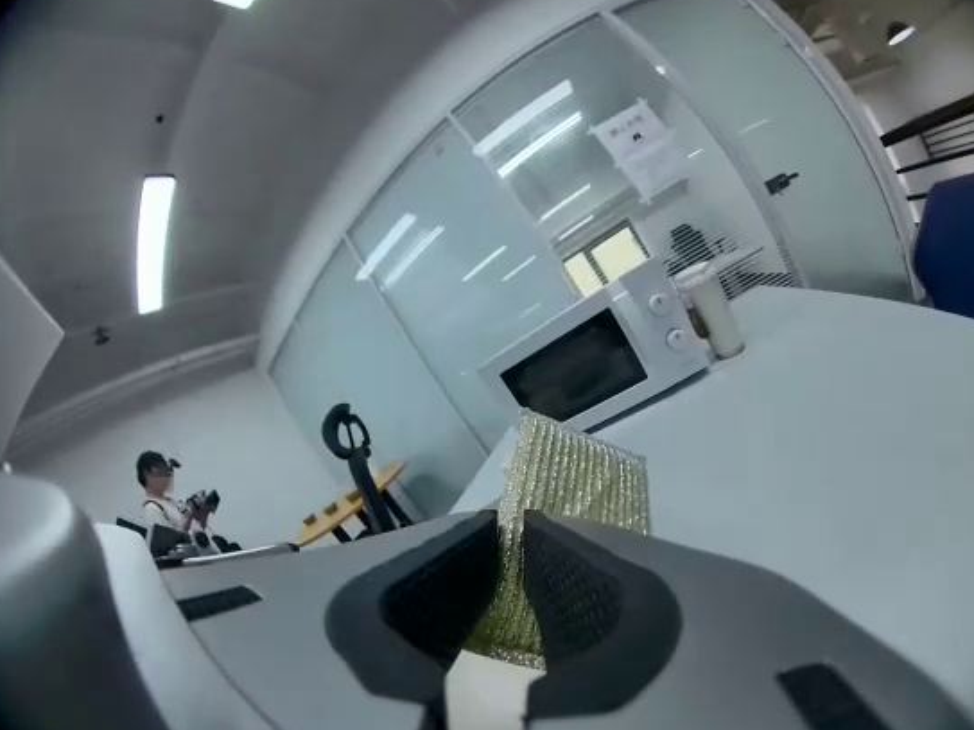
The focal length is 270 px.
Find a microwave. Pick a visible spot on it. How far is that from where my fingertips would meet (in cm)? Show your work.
Where the fingertips would meet: pixel (491, 503), depth ≈ 10.7 cm
Microwave: pixel (625, 345), depth ≈ 47.5 cm
Ahead = object depth - fingertip depth = 47.5 - 10.7 = 36.8 cm
Right of the fingertips ≈ 22.1 cm
Down from the fingertips ≈ -10.9 cm
Total distance = sqrt(ahead^2 + right^2 + down^2) = sqrt(36.8^2 + 22.1^2 + (-10.9)^2) = 44.3 cm
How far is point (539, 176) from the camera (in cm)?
121.4
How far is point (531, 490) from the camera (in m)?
0.120
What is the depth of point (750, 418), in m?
0.291
